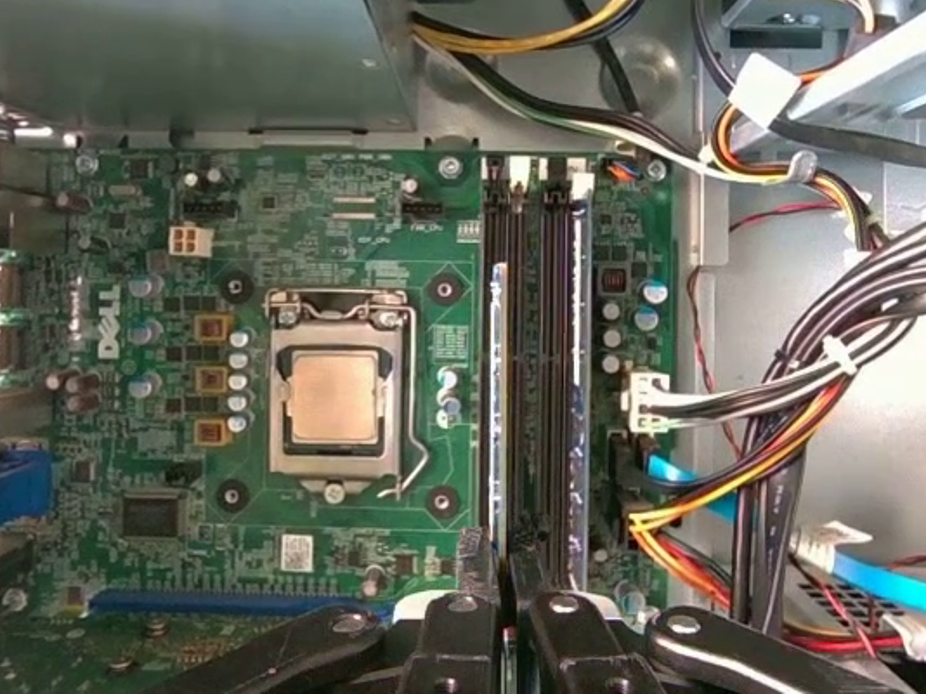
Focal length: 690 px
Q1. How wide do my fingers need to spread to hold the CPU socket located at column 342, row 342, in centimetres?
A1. 5.0 cm.

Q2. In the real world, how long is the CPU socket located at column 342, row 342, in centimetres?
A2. 7.2 cm.

